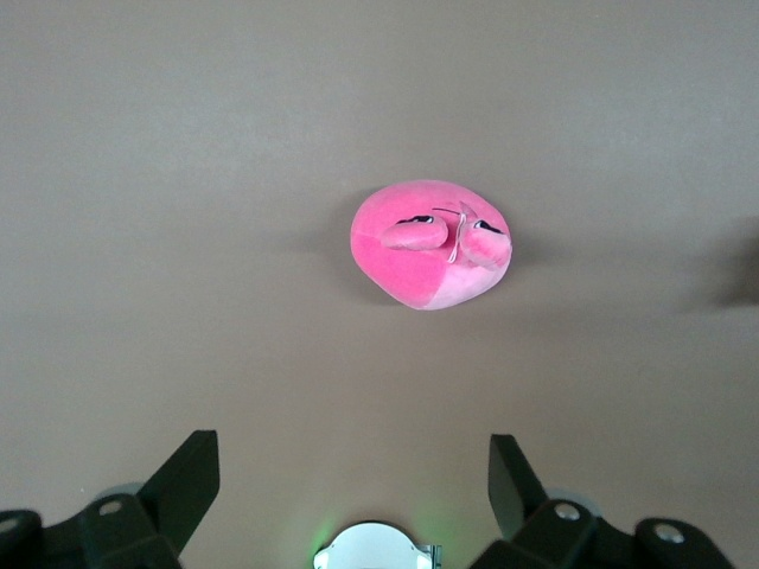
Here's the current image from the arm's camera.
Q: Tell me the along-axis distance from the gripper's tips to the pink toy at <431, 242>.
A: ~260 mm.
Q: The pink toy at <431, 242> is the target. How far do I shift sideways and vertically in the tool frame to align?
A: 53 mm right, then 82 mm up.
